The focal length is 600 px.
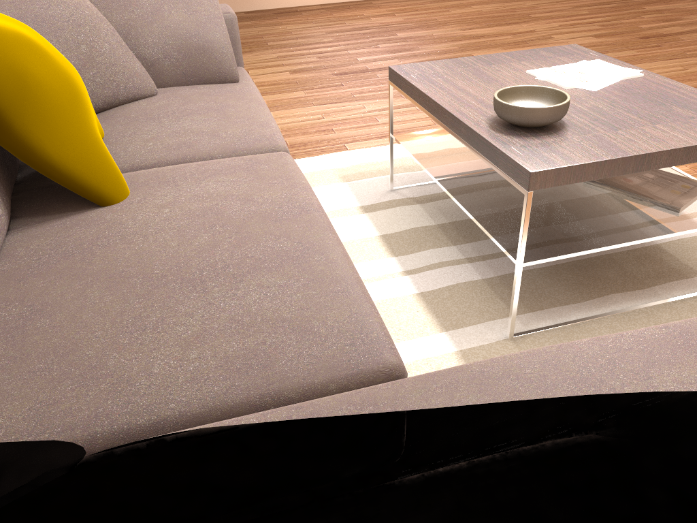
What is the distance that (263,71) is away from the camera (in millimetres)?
4556

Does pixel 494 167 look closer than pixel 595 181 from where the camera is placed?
Yes

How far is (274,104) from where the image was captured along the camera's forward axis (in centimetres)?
387

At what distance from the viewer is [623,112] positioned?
1.87m

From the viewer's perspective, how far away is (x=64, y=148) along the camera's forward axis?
1372 mm

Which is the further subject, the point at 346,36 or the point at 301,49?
the point at 346,36

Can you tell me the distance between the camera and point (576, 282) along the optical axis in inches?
81.2

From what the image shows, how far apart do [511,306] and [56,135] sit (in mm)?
1278

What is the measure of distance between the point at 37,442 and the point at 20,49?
2.77ft

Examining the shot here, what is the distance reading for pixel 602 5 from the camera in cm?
615

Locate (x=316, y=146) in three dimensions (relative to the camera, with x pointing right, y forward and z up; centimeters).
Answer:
(-17, 324, 62)

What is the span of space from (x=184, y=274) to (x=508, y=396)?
2.09 ft

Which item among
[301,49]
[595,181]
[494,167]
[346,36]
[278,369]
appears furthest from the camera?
[346,36]

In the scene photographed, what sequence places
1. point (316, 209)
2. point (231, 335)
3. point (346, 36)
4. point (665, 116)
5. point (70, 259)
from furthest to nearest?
point (346, 36), point (665, 116), point (316, 209), point (70, 259), point (231, 335)

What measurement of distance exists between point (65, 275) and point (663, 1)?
22.3 ft

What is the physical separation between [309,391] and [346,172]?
2.08 meters

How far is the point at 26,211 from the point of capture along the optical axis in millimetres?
1472

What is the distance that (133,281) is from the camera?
1.15m

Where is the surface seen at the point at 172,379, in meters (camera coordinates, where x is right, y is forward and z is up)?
(-0.28, 0.95, -0.19)

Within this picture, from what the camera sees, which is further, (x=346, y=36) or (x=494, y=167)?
(x=346, y=36)

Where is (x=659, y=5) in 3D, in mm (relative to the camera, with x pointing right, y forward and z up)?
(3106, 6034, 2562)

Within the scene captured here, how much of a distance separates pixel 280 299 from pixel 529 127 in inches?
42.0

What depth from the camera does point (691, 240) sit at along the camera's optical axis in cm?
226
